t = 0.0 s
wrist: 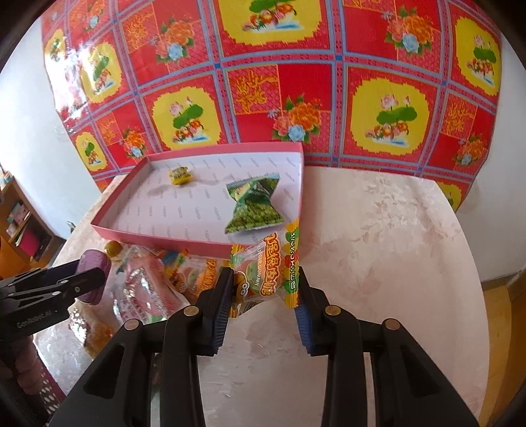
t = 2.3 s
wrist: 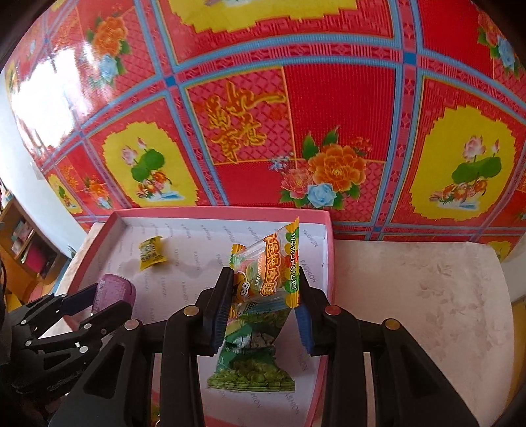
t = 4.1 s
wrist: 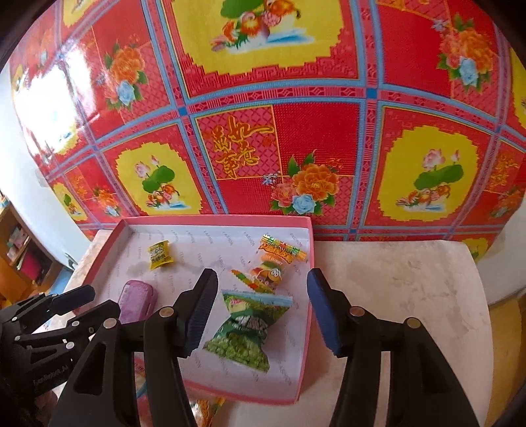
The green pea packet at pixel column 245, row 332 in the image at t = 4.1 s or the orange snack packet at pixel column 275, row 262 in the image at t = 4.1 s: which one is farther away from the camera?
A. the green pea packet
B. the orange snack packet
B. the orange snack packet
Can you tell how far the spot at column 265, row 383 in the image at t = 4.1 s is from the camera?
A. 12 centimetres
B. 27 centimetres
A. 12 centimetres
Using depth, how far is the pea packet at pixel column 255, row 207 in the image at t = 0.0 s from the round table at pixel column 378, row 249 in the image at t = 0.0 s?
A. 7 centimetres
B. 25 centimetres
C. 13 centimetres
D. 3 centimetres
C. 13 centimetres
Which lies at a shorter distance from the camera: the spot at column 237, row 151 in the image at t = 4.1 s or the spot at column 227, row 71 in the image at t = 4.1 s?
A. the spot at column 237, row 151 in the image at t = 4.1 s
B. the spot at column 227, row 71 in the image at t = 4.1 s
B. the spot at column 227, row 71 in the image at t = 4.1 s
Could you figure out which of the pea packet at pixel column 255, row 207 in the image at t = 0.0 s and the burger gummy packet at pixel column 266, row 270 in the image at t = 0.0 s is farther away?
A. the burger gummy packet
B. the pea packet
B. the pea packet
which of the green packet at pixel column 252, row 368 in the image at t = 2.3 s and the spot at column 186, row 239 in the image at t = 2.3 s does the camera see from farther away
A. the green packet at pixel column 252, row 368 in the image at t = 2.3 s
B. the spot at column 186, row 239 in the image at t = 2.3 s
B. the spot at column 186, row 239 in the image at t = 2.3 s
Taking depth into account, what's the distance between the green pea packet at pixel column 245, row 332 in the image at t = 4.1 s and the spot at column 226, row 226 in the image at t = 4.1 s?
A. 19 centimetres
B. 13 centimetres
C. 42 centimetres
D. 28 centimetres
B. 13 centimetres
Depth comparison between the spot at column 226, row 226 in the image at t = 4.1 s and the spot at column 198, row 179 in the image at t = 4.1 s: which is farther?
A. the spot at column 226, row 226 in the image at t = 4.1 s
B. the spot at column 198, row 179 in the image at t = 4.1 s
A. the spot at column 226, row 226 in the image at t = 4.1 s
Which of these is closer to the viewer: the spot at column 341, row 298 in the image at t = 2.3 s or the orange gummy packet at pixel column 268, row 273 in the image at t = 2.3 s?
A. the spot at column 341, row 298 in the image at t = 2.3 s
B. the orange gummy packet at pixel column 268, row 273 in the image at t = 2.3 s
B. the orange gummy packet at pixel column 268, row 273 in the image at t = 2.3 s
